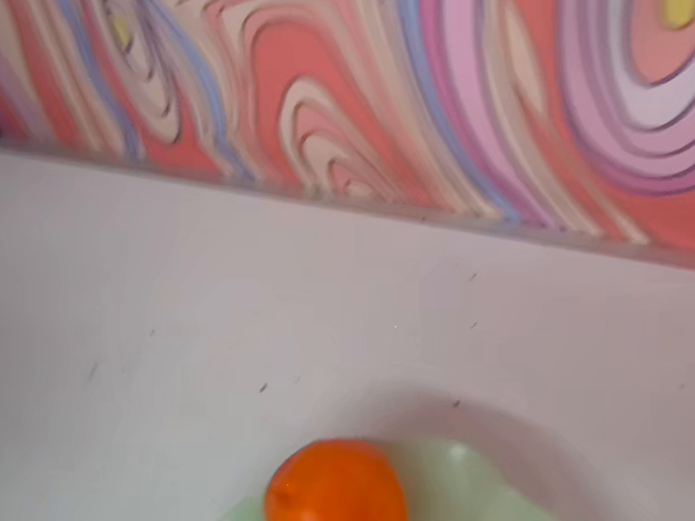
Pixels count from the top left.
Please report the distance between the lens and the spot at pixel (400, 174). Give it in centimeters. Answer: 56.2 centimetres
distance the spot at pixel (443, 186) and the spot at pixel (477, 192)
Give it in centimeters. Answer: 3.5 centimetres
Answer this for the image: the spot at pixel (438, 428) closer to the camera than the spot at pixel (406, 207)? Answer: Yes
Quick one: depth of the spot at pixel (443, 186) (centimeters)? Answer: 55.0 centimetres
Which of these two is further from the camera: the spot at pixel (674, 262), the spot at pixel (477, 192)? Answer: The spot at pixel (477, 192)
How far away from the viewer does the spot at pixel (59, 282) sit (centimeters)? Answer: 56.8 centimetres
